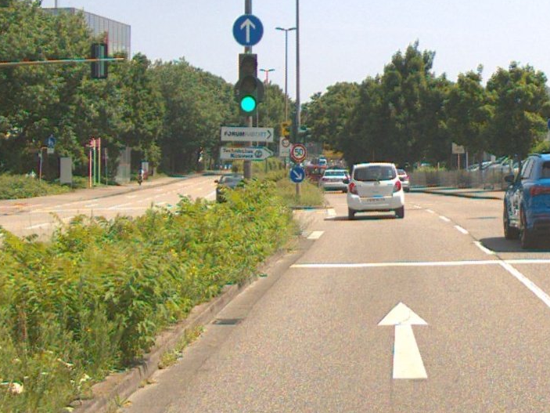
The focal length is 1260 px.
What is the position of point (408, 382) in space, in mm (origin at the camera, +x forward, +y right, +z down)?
(8822, 934, 1167)

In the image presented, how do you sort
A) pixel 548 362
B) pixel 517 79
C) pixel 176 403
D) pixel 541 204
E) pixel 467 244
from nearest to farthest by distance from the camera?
pixel 176 403 < pixel 548 362 < pixel 541 204 < pixel 467 244 < pixel 517 79

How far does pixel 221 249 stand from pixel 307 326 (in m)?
2.19

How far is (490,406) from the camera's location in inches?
312

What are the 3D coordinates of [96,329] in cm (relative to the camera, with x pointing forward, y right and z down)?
(857, -117, 78)

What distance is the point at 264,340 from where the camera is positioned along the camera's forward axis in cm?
1114

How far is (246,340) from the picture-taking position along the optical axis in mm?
11106

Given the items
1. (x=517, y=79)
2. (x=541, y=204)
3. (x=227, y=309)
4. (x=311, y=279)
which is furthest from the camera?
(x=517, y=79)

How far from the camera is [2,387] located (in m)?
7.58

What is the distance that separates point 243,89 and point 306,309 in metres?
11.3

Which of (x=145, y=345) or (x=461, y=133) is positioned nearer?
(x=145, y=345)

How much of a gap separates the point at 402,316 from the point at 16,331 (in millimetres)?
4881

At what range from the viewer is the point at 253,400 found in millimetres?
8353

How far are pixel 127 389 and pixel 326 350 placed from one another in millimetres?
2366

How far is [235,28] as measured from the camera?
2437cm

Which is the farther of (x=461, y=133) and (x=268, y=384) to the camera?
(x=461, y=133)

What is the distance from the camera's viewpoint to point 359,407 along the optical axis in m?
7.99

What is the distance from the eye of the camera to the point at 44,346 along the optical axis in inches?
339

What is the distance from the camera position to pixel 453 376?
8.93 m

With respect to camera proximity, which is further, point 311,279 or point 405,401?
point 311,279

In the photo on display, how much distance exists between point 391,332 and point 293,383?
8.71 ft

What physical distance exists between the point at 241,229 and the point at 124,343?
24.6ft

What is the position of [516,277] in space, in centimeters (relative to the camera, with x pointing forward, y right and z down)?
(1622, 313, 89)
